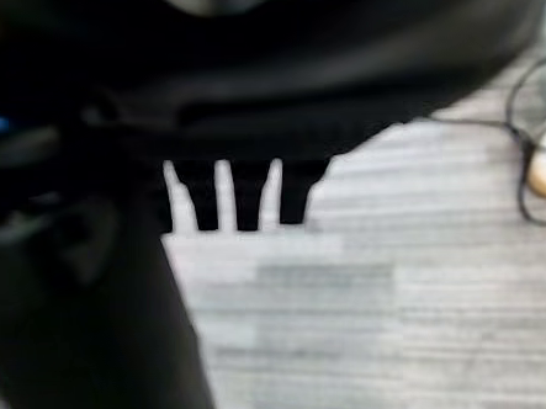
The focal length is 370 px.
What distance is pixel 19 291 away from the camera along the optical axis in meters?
0.057

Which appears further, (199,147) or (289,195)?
(289,195)

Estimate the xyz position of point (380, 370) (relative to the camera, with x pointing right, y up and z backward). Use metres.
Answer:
(0.139, -0.218, -0.485)

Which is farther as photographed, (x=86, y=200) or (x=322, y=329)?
(x=322, y=329)

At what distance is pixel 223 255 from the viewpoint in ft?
1.971

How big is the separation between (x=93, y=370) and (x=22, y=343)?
14 millimetres

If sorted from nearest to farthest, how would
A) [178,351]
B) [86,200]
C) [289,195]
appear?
1. [86,200]
2. [178,351]
3. [289,195]

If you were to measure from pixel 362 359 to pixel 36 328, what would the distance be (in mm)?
498

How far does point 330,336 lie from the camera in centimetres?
51.4

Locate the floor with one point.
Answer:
[443,293]

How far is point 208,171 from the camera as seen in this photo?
0.101 metres

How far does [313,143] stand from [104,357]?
0.191 ft

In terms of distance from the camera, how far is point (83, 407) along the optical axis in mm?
71

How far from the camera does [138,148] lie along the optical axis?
63mm

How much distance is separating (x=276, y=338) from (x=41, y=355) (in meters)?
0.495

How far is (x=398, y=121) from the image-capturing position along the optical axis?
2.54 inches

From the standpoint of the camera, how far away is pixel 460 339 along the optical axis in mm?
485

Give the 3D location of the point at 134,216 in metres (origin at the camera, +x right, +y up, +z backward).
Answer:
(-0.027, -0.002, -0.069)
